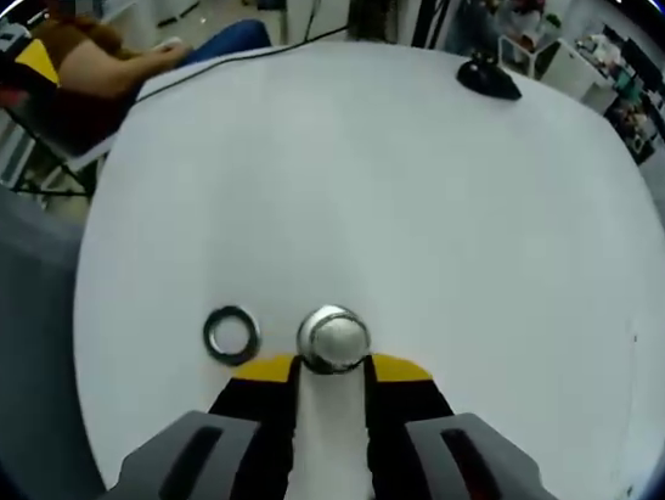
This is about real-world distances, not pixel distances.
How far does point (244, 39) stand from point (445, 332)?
71.3 centimetres

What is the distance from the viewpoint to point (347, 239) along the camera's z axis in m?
0.16

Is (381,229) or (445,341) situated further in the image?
(381,229)

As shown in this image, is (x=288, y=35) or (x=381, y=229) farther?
(x=288, y=35)

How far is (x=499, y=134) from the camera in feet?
0.71

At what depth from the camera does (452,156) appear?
19.6cm

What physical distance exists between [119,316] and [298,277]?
0.13 meters

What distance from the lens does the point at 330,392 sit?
12.8cm

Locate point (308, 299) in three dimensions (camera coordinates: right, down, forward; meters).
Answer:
(-0.014, 0.029, 0.147)

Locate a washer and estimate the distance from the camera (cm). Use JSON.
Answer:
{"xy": [231, 333], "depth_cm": 13.6}

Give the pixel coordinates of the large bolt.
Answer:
(332,338)

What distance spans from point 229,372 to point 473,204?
0.674 feet

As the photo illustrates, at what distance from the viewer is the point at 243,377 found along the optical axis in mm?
80

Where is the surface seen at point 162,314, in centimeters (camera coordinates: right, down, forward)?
(-10.9, 4.2, 13.6)

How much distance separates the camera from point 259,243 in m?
0.16

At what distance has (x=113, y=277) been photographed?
14.1 centimetres

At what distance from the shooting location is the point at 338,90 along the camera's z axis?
22.1 centimetres

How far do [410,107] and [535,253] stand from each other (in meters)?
0.18

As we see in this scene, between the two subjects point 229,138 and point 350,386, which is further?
point 229,138
